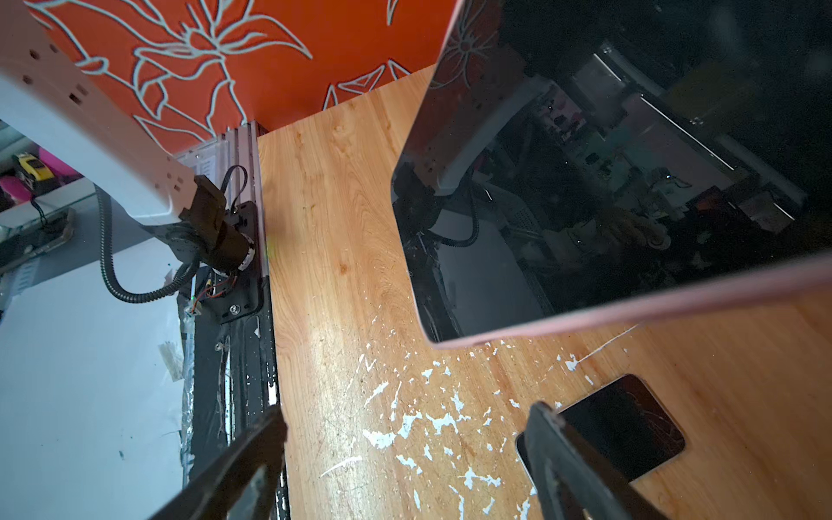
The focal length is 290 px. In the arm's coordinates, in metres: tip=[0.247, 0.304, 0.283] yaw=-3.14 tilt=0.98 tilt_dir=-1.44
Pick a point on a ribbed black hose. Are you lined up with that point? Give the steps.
Ribbed black hose: pixel (192, 268)
Spot straight below the gripper: (447, 419)
Gap right in the image ≈ -0.313 m
Gap up in the image ≈ 0.163 m
Image right, in the arm's axes = (cos(yaw), sin(yaw)) = (cos(-3.14), sin(-3.14)) = (-1.000, -0.002)
Image up, in the arm's axes = (-sin(yaw), cos(yaw)) = (0.002, -1.000)
Move = gap right × image right + gap up × image up = -0.313 × (-1.000, -0.002) + 0.163 × (0.002, -1.000) = (0.313, -0.162) m
Target = tip + move = (0.247, 0.304) + (0.313, -0.162) = (0.560, 0.142) m
Distance to move = √(0.313² + (-0.162)²) = 0.352 m
Lined up (within 0.02 m)? 0.352 ≥ 0.02, so no
